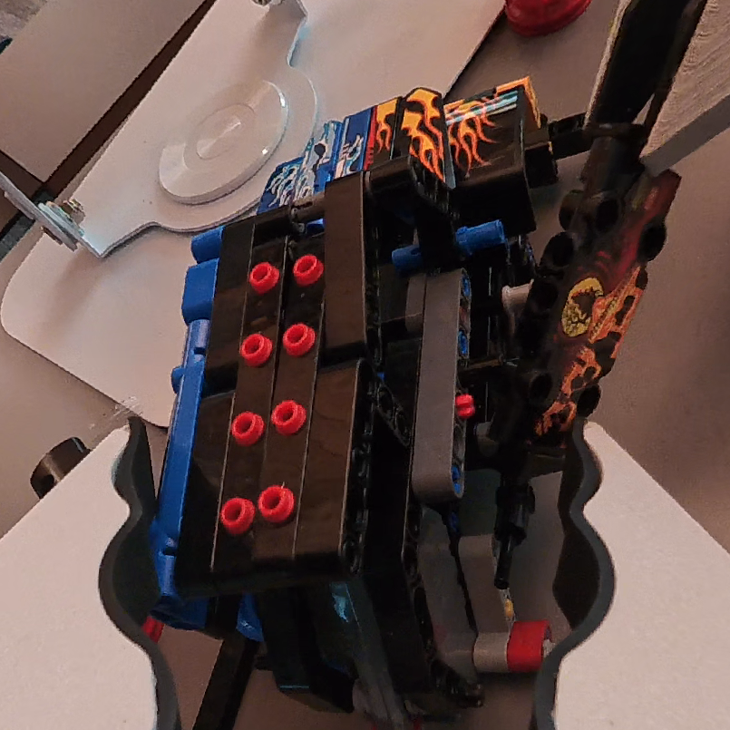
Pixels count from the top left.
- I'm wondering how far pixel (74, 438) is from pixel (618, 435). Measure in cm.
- 19.3 cm
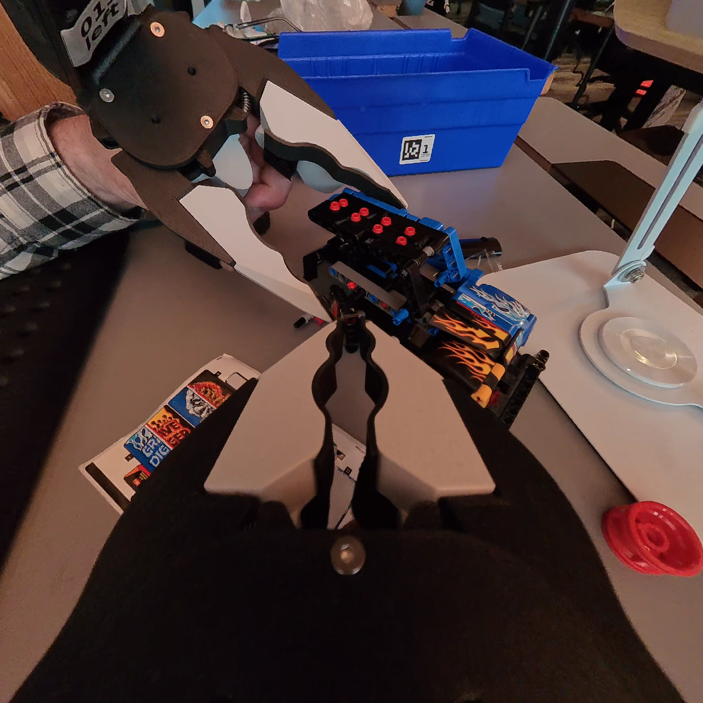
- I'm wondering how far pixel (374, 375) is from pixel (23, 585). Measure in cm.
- 20.1 cm
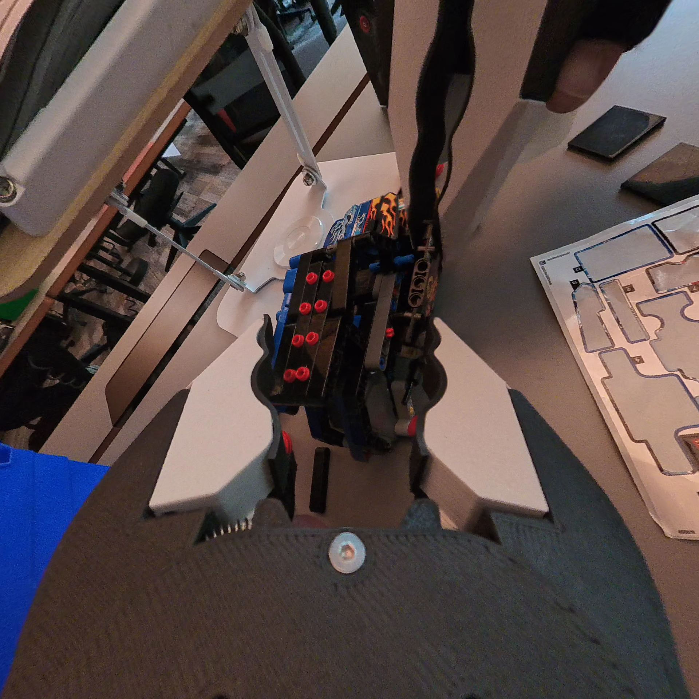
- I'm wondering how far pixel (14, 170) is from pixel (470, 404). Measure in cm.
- 21.2 cm
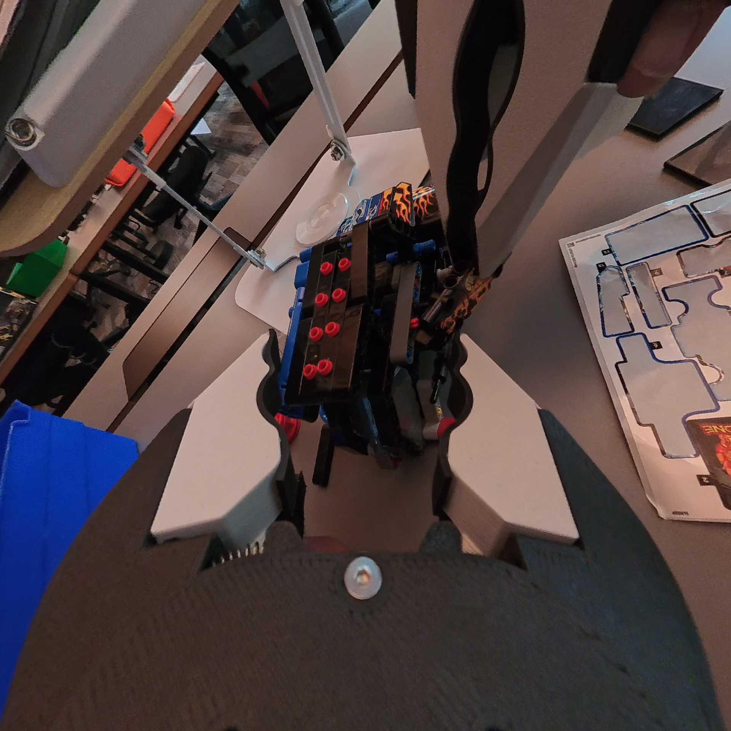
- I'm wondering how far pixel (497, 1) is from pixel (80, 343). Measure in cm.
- 192.5 cm
